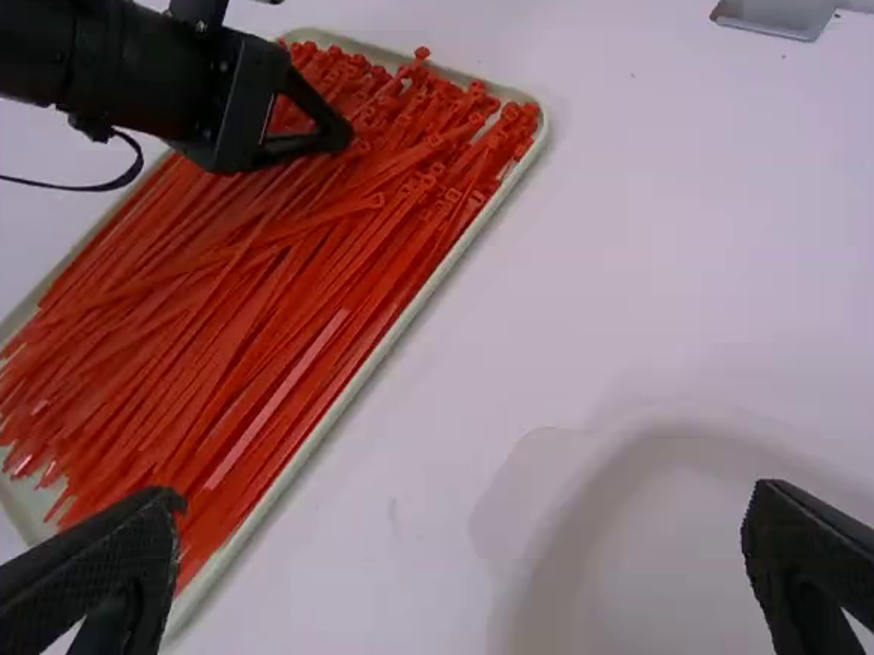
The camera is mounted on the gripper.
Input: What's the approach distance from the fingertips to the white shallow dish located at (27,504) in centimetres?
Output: 18.1 cm
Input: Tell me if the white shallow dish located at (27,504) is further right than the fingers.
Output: no
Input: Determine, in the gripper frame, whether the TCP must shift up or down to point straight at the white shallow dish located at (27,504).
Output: down
